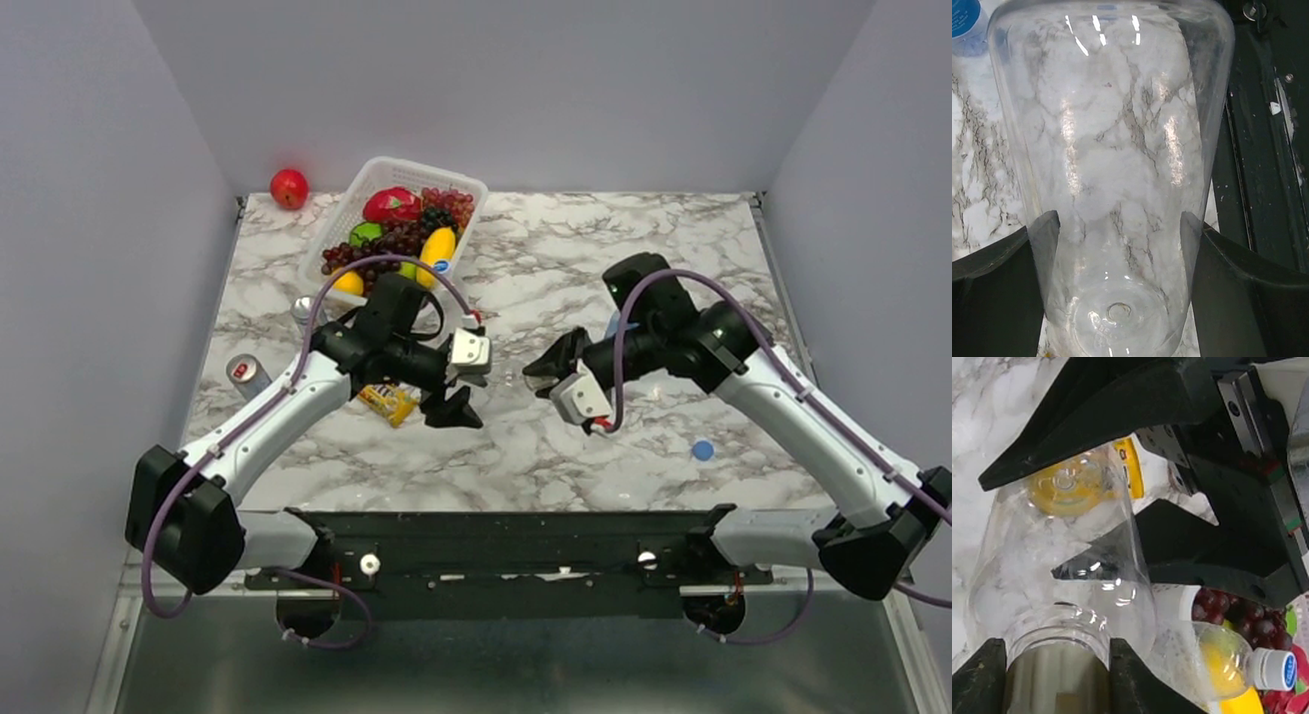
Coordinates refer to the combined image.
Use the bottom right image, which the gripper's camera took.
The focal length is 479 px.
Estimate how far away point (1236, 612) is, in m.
0.548
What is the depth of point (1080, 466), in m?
0.208
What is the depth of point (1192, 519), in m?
0.239
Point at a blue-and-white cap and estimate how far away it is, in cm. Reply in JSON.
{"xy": [1276, 667], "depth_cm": 35.1}
